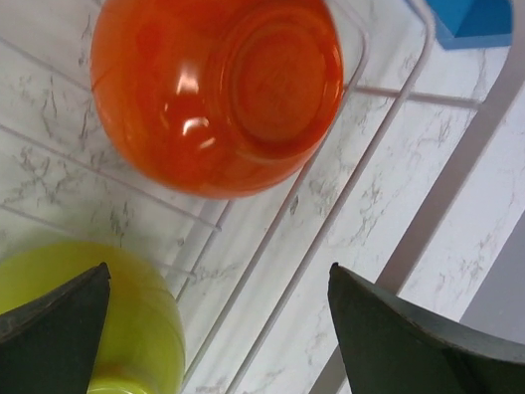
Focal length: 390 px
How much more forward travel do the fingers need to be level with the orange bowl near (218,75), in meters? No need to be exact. 0.04
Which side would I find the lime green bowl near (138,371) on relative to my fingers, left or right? left
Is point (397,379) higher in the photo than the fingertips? no
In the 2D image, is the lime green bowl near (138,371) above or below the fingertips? below
